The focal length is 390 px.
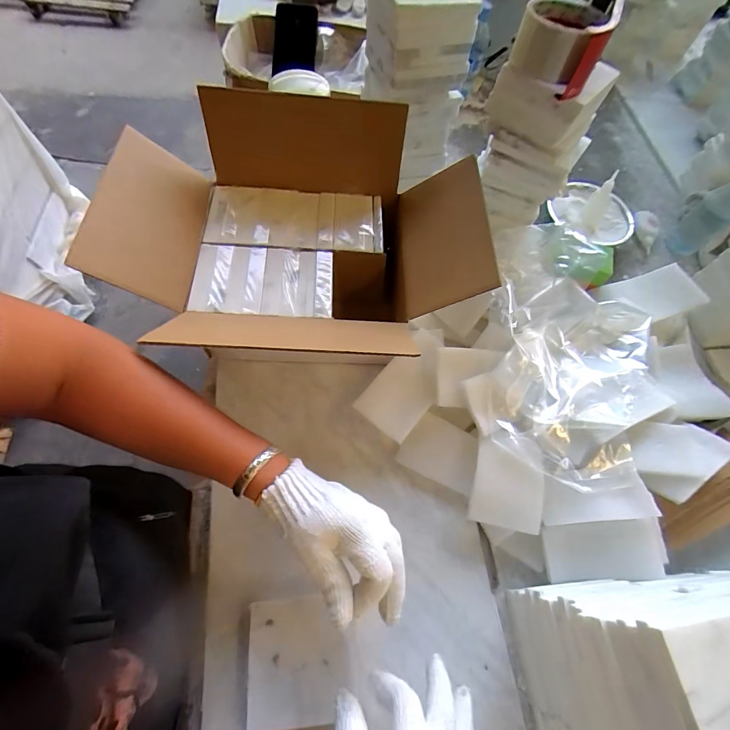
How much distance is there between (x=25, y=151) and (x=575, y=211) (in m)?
1.660

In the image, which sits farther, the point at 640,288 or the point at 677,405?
the point at 640,288

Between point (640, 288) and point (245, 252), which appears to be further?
point (640, 288)

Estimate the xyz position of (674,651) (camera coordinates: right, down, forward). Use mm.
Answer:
(185, 171, 231)

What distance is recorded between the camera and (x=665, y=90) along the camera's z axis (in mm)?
886

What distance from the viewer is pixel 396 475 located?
18.71 inches

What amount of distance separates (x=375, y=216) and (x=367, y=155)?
80 millimetres

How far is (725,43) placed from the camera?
81.7cm

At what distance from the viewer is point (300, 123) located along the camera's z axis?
478 mm

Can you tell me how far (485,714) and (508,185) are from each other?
0.606m

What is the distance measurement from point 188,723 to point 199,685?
0.090 feet

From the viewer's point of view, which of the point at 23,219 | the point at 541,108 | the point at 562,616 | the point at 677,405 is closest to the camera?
the point at 562,616

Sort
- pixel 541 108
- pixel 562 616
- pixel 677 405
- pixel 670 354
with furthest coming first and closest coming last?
pixel 670 354 > pixel 677 405 > pixel 541 108 > pixel 562 616

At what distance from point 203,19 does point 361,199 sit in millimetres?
2115

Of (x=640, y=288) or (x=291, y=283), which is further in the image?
(x=640, y=288)

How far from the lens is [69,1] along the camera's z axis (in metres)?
1.705

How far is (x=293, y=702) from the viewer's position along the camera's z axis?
352 millimetres

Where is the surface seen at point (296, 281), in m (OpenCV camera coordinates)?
(-0.084, -0.103, 0.476)

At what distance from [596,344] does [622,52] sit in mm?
838

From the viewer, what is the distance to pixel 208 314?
0.436 metres

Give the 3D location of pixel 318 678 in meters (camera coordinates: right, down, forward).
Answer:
(-0.044, 0.294, 0.362)

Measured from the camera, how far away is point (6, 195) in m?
1.186

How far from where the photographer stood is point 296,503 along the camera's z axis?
1.069ft
